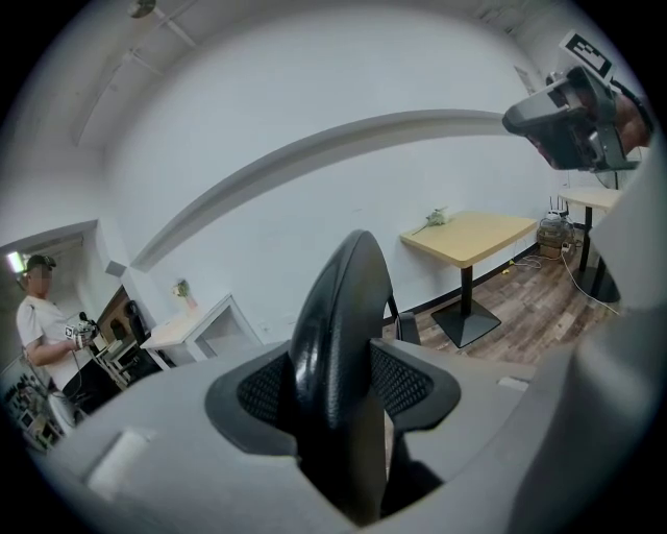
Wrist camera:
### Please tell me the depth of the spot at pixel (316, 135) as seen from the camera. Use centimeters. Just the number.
76.7

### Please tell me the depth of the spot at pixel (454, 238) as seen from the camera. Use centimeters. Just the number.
68.0

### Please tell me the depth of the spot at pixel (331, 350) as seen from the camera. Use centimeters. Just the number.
7.6

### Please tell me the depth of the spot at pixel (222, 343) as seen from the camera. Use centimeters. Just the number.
139.3

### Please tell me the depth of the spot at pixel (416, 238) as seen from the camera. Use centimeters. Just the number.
88.9

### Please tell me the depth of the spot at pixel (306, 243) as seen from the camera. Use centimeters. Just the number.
109.6

